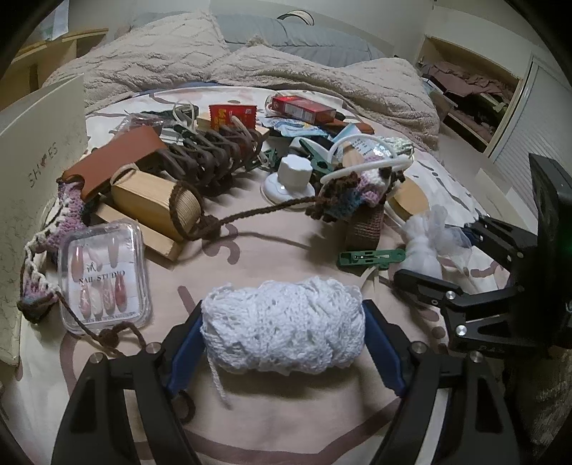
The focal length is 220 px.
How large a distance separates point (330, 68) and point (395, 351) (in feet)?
2.21

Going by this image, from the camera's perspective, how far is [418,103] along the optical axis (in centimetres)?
41.8

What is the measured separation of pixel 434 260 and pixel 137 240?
21.9 centimetres

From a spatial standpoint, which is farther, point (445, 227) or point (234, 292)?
point (445, 227)

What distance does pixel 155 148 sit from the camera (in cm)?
16.2

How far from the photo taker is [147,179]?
0.14m

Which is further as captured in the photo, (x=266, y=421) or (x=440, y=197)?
(x=440, y=197)

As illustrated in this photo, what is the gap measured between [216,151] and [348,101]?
0.43 metres

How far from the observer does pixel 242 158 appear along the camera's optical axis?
0.19 metres

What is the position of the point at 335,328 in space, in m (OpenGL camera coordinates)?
(0.023, -0.036, -0.089)

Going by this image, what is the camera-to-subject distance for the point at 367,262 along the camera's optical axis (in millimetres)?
155

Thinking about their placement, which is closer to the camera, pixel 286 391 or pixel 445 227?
pixel 286 391

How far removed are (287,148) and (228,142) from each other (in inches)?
2.89

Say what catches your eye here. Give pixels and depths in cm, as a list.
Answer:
- beige blanket (321, 78): 41.0 cm
- bed (286, 411): 9.4 cm
- red box (304, 107): 27.0 cm
- wooden block (154, 200): 13.0 cm

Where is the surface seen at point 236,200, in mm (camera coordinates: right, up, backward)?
(-42, 40, -190)

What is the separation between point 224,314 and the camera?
89 mm

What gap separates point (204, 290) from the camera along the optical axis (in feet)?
0.44

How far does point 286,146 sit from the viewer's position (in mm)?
226
